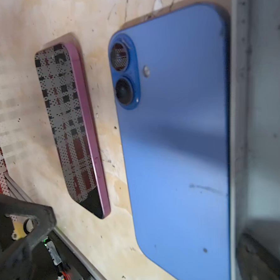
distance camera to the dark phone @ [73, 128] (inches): 7.2
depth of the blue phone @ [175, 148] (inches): 4.4
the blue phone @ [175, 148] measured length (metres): 0.145
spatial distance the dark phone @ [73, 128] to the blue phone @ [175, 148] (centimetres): 10.4
